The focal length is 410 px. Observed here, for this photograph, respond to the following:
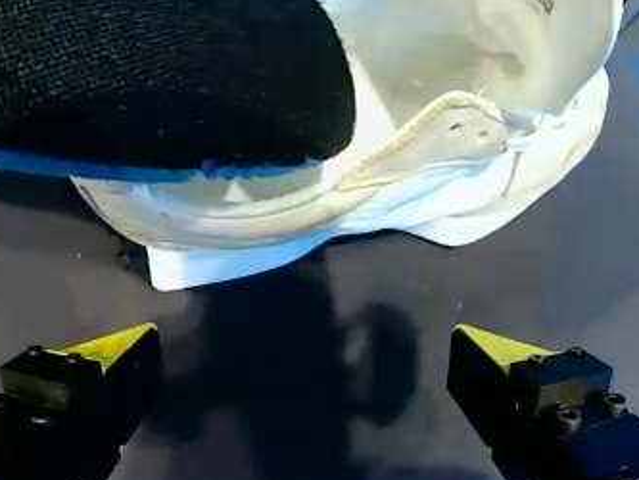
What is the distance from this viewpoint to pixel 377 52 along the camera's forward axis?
0.578 ft

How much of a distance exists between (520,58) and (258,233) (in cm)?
11.2

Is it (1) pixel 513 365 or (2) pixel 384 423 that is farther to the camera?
(2) pixel 384 423

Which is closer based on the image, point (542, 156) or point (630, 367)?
point (542, 156)

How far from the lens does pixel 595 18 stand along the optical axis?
0.237 feet

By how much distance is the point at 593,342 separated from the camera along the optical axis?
0.21 metres

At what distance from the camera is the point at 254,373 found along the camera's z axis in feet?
0.62

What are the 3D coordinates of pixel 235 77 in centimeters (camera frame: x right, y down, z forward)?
(-1.6, -3.0, 7.0)

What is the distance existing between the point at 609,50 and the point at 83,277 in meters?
0.24

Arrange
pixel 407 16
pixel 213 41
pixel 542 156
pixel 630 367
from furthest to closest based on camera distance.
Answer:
pixel 630 367, pixel 542 156, pixel 407 16, pixel 213 41

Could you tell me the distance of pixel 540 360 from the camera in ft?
0.25

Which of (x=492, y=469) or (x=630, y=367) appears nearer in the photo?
(x=492, y=469)

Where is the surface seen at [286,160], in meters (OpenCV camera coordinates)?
(-0.006, -0.015, 0.076)

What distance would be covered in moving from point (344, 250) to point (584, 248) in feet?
0.53

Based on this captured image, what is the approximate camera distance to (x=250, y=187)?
4.71 inches

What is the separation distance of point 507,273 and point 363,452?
12.5cm

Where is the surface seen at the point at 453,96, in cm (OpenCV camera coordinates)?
(3.7, -3.7, 10.0)

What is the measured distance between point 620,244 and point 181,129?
0.957ft

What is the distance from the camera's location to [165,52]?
0.06 meters

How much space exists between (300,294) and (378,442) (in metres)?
0.09

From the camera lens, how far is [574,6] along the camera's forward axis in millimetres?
79

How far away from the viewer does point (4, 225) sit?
0.604 feet

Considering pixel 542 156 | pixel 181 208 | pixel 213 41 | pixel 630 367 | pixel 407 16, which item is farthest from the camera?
pixel 630 367
